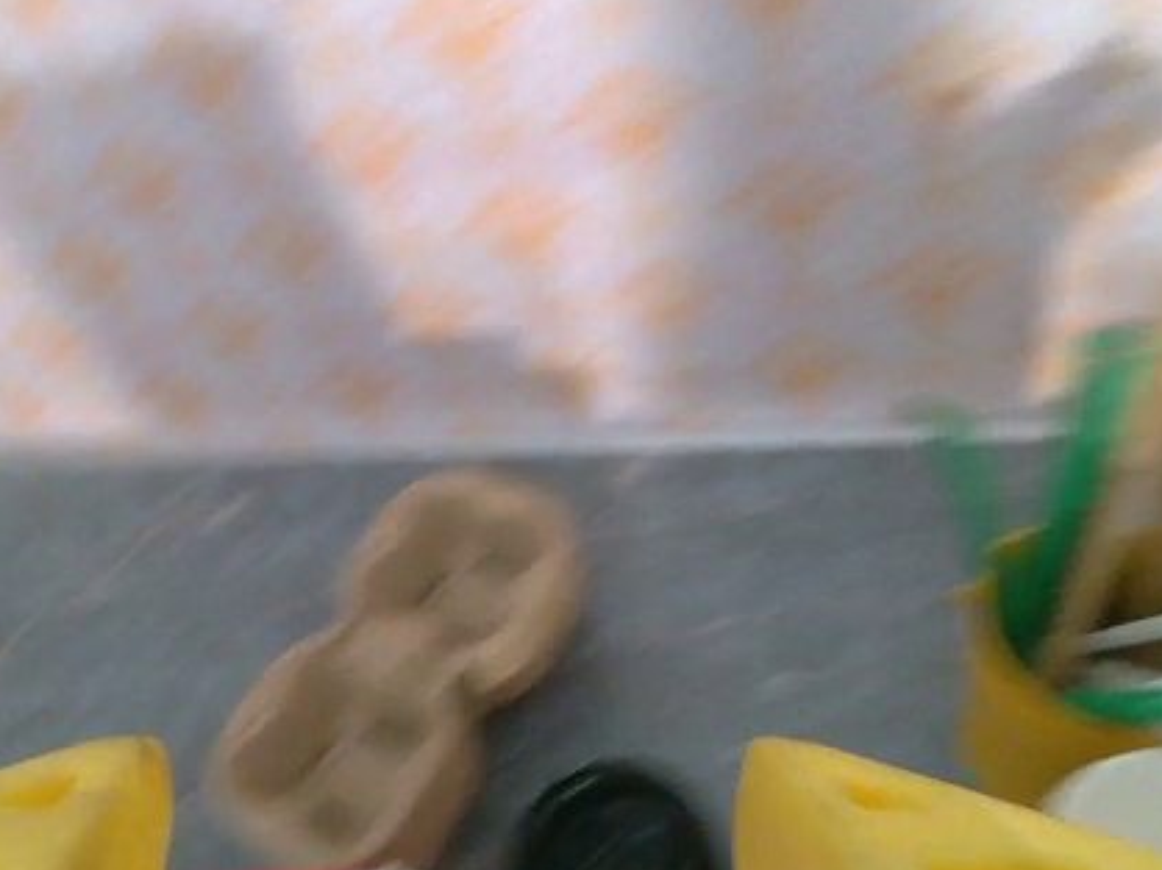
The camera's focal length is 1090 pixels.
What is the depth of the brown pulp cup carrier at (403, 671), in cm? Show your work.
Real span ≈ 21.6 cm
Opposite edges: (285, 867), (519, 481)
Span in the image = √((519 − 285)² + (867 − 481)²) = 451 px
Distance from the camera = focal length × real span / span in the image = 1090 × 21.6 / 451 = 52.2 cm
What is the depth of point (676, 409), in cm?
68.8
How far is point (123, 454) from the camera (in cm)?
80.4
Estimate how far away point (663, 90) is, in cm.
52.0
